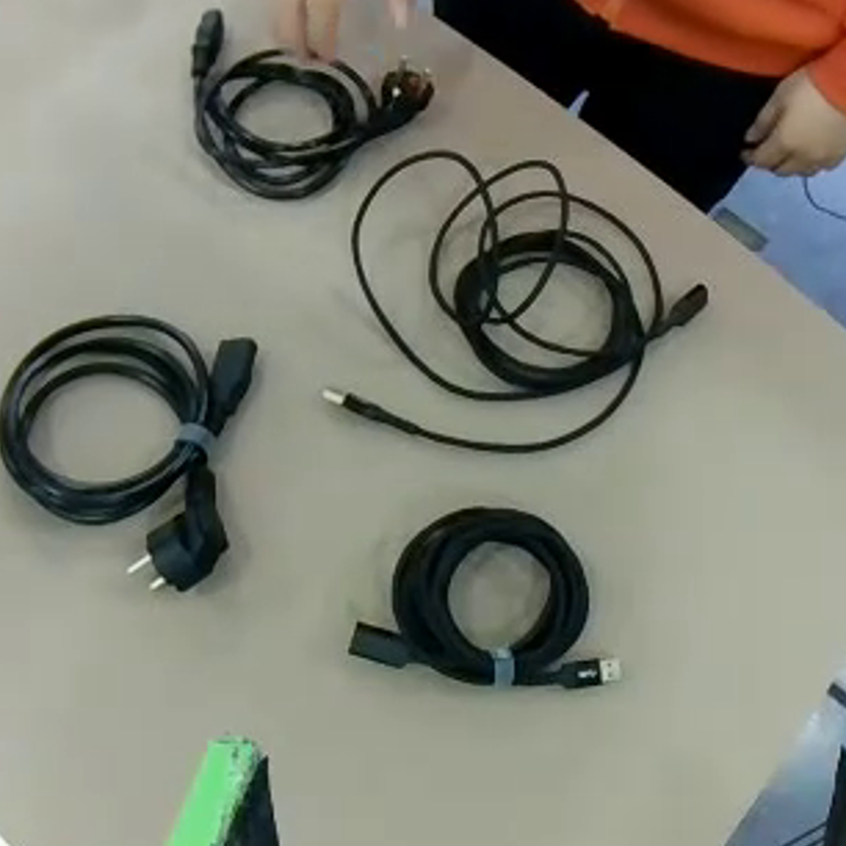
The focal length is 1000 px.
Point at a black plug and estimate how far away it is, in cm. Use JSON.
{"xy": [189, 543], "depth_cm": 50.0}
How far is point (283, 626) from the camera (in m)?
0.529
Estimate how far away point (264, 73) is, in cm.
64.1
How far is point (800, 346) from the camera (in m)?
0.668
